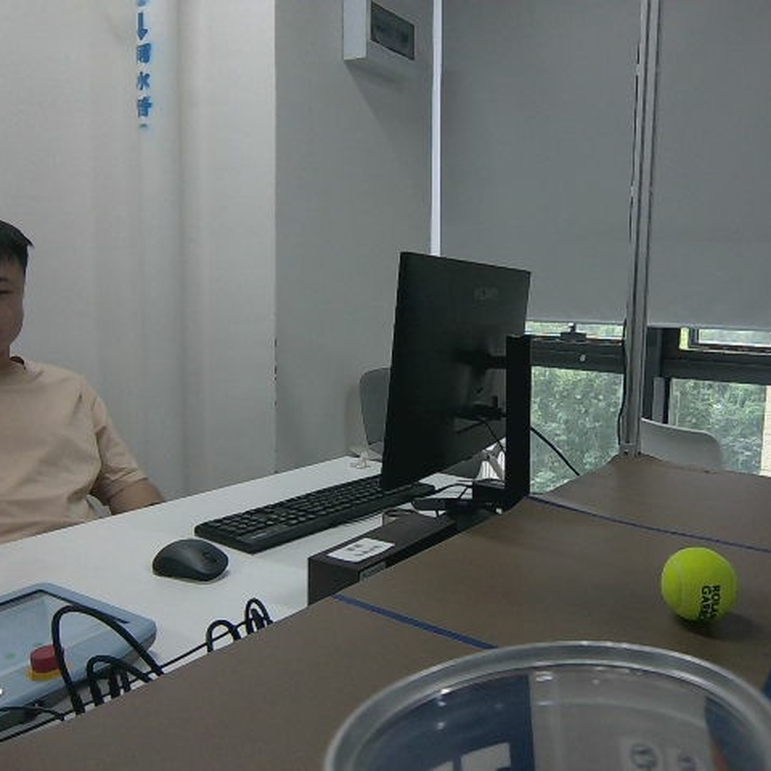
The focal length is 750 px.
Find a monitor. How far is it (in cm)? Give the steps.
Pixel: (460, 309)
Edge pixels: (447, 468), (465, 260)
Span in the image = √((465 - 447)² + (468 - 260)²) = 209 px
Actual span ≈ 31.6 cm
Distance = focal length · actual span / span in the image = 750 · 31.6 / 209 = 113.4 cm
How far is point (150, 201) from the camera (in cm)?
228.4
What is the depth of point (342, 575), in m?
0.896
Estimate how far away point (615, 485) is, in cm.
118.5
